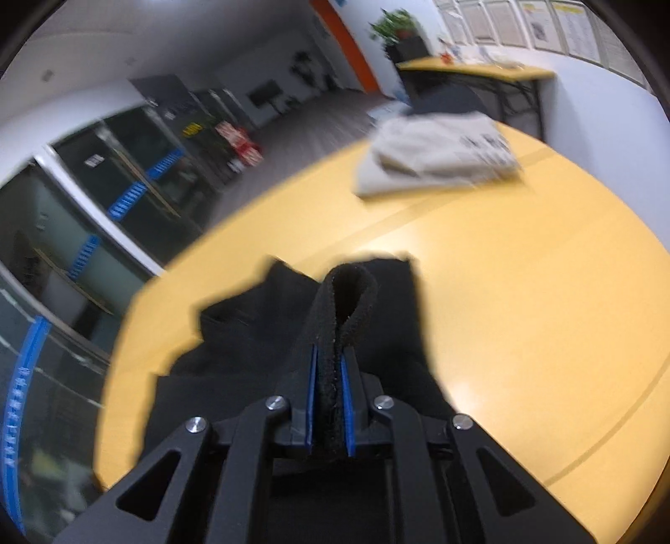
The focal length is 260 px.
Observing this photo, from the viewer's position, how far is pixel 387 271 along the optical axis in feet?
1.031

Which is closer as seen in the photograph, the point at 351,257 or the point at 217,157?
the point at 351,257

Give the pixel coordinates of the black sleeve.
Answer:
(350,293)

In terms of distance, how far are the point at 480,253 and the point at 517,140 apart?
367 mm

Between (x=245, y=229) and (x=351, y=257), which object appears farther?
(x=245, y=229)

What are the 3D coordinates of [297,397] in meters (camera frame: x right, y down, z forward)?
(-0.009, 0.036, 0.081)

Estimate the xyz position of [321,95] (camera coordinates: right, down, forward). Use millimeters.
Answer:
(-105, -5304, 5598)

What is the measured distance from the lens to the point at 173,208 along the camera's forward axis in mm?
2695

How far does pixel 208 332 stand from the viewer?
1.381 feet

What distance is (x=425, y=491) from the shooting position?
0.135 feet

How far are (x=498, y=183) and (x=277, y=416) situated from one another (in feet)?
1.529

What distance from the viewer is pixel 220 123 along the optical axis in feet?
13.249

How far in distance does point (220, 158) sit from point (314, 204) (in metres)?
4.674

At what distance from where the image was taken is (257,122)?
5.843m

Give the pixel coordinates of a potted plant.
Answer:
(398,24)

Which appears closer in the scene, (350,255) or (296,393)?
(296,393)

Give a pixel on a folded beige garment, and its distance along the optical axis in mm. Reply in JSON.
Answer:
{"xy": [436, 154], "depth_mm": 388}

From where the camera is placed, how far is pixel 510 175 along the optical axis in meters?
0.336

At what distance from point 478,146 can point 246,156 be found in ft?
15.919

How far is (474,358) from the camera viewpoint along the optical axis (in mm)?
224

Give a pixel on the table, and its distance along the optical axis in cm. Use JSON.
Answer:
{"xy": [523, 314], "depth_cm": 21.8}
